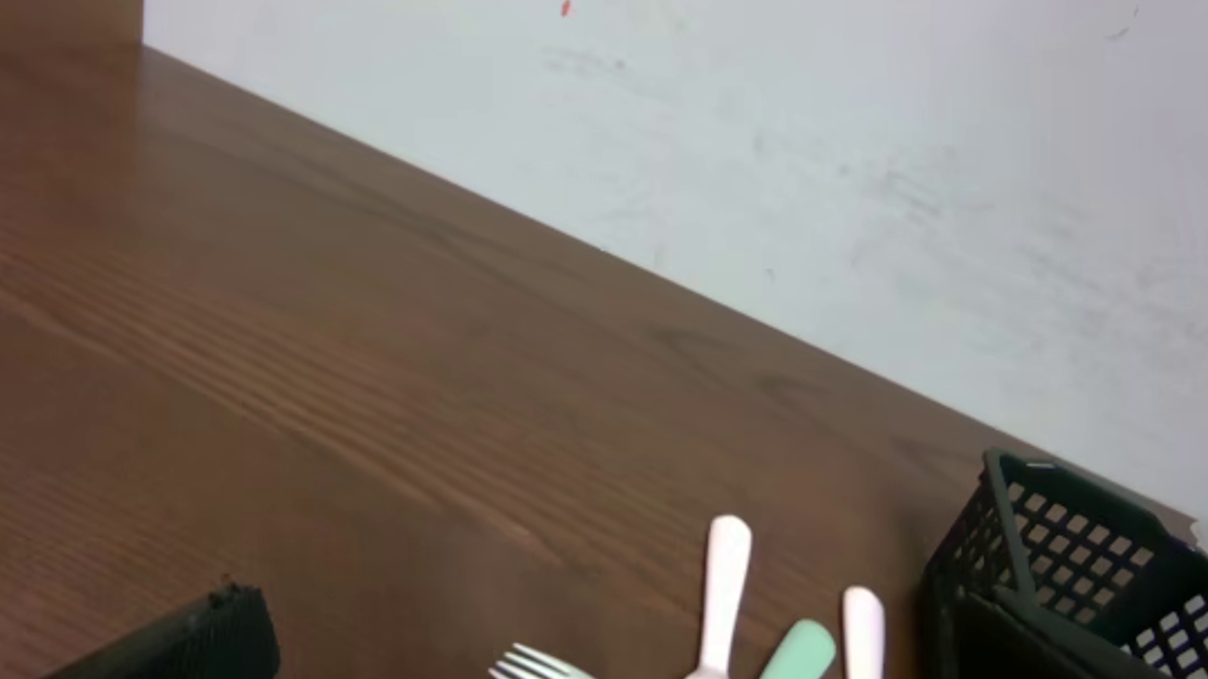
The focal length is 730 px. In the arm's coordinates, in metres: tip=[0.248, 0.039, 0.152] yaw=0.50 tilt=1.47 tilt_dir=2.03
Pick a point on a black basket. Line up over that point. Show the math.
Black basket: pixel (1052, 538)
Where the gripper would land: below the picture
Gap right in the picture ~ 0.289 m
Gap up in the picture ~ 0.211 m
Picture right, in the arm's axes = (cos(yaw), sin(yaw)) = (cos(0.50), sin(0.50)) = (0.878, 0.479)
Picture up, in the arm's axes = (-sin(yaw), cos(yaw)) = (-0.479, 0.878)
Move = gap right * picture right + gap up * picture up = 0.289 * (0.878, 0.479) + 0.211 * (-0.479, 0.878) = (0.153, 0.324) m
Goal = tip + move = (0.248, 0.039) + (0.153, 0.324) = (0.401, 0.363) m
Distance to move = sqrt(0.153**2 + 0.324**2) = 0.358 m
Lined up before moving (within 0.02 m)? 0.358 >= 0.02, so no
